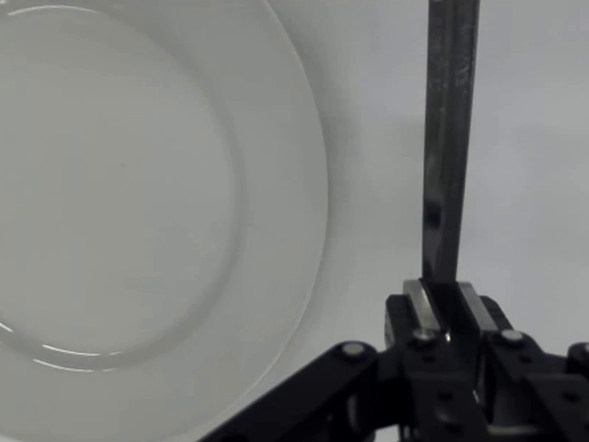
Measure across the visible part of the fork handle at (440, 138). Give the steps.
Physical size ≈ 1.4 cm
Opposite edges: (424, 138), (469, 140)
Size in pixels = √((469 − 424)² + (140 − 138)²) = 45 px
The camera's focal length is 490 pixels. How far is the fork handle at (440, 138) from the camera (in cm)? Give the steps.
Distance = focal length × physical size ÷ size in pixels = 490 × 1.4 ÷ 45 = 15.2 cm
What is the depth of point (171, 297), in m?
0.240
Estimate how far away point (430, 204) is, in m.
0.167
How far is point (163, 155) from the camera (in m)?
0.228
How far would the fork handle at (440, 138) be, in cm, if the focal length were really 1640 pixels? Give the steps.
Distance = focal length × physical size ÷ size in pixels = 1640 × 1.4 ÷ 45 = 51.0 cm
